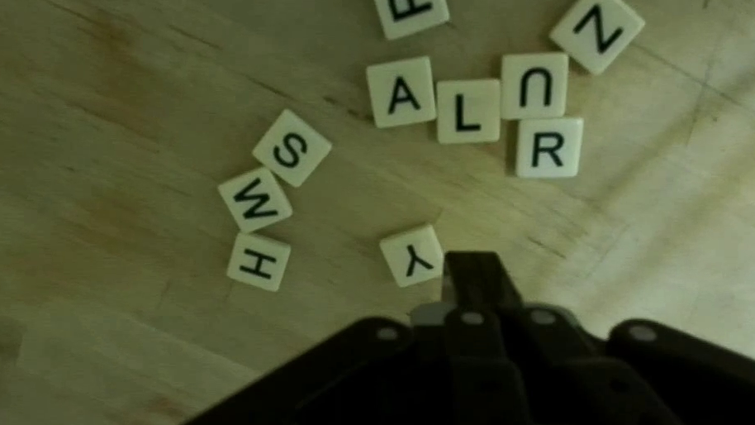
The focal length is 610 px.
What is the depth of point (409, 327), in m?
0.12
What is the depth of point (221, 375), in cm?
23.7
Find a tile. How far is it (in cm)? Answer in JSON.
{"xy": [598, 28], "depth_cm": 16.8}
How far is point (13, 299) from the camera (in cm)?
22.8
